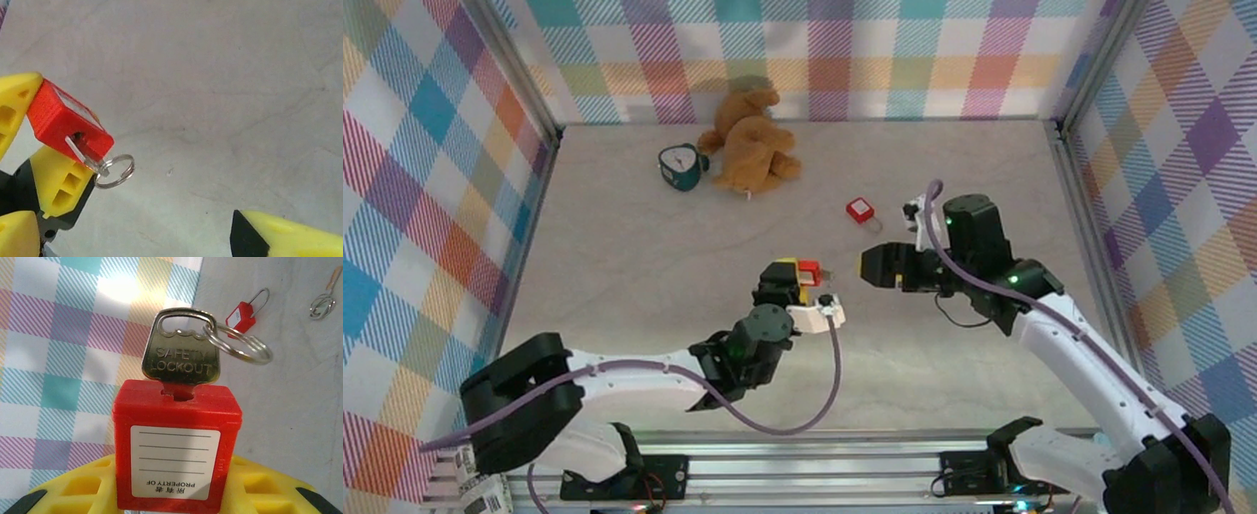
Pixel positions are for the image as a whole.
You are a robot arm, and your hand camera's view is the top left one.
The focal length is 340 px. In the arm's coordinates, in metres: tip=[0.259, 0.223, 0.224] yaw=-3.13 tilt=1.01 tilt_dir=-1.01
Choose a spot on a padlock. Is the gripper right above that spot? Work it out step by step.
Padlock: pixel (64, 122)
Going straight down, the gripper lands at: (319, 222)
Offset right in the image ≈ -0.060 m
Offset up in the image ≈ 0.048 m
Image right, in the arm's axes = (cos(yaw), sin(yaw)) = (cos(-3.13), sin(-3.13)) = (-1.000, -0.012)
Image up, in the arm's axes = (-sin(yaw), cos(yaw)) = (0.012, -1.000)
Move = offset right × image right + offset up × image up = -0.060 × (-1.000, -0.012) + 0.048 × (0.012, -1.000) = (0.061, -0.047) m
Target = tip + move = (0.259, 0.223) + (0.061, -0.047) = (0.320, 0.176) m
Length of the move = √(0.061² + (-0.047)²) = 0.077 m
Lined up (within 0.02 m)? 0.077 ≥ 0.02, so no
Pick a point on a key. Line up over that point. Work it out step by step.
Key: pixel (86, 152)
Going straight down, the gripper lands at: (319, 222)
Offset right in the image ≈ -0.066 m
Offset up in the image ≈ 0.037 m
Image right, in the arm's axes = (cos(yaw), sin(yaw)) = (cos(-3.13), sin(-3.13)) = (-1.000, -0.012)
Image up, in the arm's axes = (-sin(yaw), cos(yaw)) = (0.012, -1.000)
Move = offset right × image right + offset up × image up = -0.066 × (-1.000, -0.012) + 0.037 × (0.012, -1.000) = (0.066, -0.036) m
Target = tip + move = (0.259, 0.223) + (0.066, -0.036) = (0.325, 0.187) m
Length of the move = √(0.066² + (-0.036)²) = 0.075 m
Lined up to begin with (within 0.02 m)? 0.075 ≥ 0.02, so no
